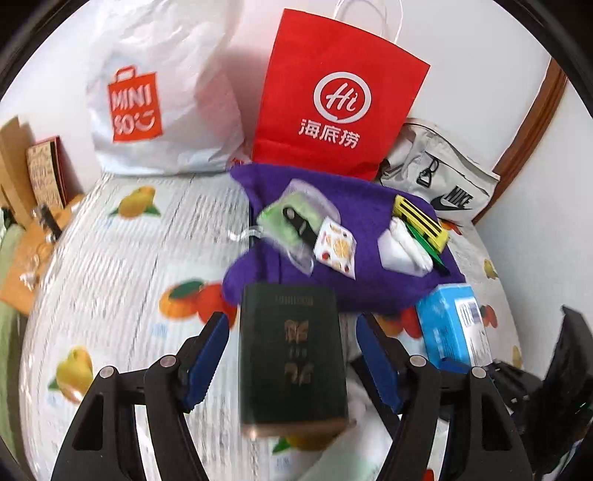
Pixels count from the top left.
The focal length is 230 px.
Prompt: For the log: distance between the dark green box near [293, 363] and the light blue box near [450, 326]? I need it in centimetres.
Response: 19.6

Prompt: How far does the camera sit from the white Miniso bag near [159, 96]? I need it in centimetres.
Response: 17.3

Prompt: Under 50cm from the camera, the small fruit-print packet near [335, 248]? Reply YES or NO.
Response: YES

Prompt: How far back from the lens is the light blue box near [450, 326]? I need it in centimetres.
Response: 21.1

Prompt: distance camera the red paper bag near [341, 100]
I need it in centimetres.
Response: 26.8

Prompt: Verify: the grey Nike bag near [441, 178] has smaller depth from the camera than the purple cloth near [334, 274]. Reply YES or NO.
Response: NO

